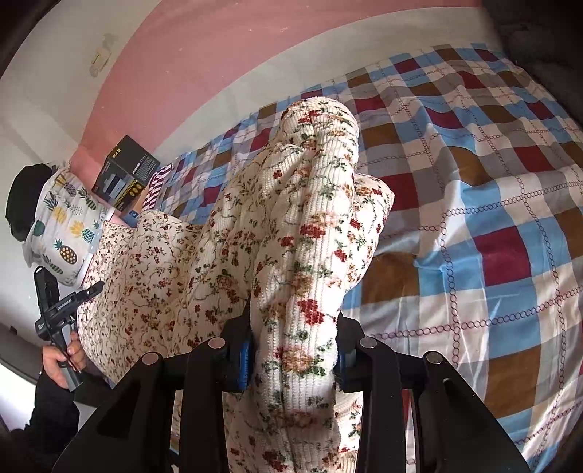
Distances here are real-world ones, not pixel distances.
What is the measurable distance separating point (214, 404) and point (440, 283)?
0.780ft

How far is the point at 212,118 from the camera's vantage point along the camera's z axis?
0.732 m

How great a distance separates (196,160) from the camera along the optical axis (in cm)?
76.6

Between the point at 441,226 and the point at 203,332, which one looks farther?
the point at 441,226

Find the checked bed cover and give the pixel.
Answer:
(491,226)

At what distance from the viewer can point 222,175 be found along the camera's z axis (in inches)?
23.95

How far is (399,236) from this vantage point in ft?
0.827

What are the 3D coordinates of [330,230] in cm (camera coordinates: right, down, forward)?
(1.7, -0.6, 9.2)

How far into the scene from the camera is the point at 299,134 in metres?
0.137

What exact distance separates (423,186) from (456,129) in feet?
0.533

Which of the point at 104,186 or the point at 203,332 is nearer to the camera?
the point at 203,332

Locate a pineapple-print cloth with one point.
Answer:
(63,218)

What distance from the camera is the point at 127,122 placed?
28.72 inches

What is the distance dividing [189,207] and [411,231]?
1.958ft

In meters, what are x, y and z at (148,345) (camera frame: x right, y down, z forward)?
(-0.127, 0.091, 0.157)

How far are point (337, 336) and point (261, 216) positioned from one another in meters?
0.084

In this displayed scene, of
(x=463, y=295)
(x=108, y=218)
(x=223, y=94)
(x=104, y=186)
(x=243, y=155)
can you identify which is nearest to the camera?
(x=463, y=295)

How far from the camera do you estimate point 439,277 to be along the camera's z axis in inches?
8.01

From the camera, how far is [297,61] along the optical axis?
20.39 inches

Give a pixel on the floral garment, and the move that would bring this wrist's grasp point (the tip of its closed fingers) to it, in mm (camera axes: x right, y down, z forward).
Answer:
(302, 226), offset (4, -44, -36)
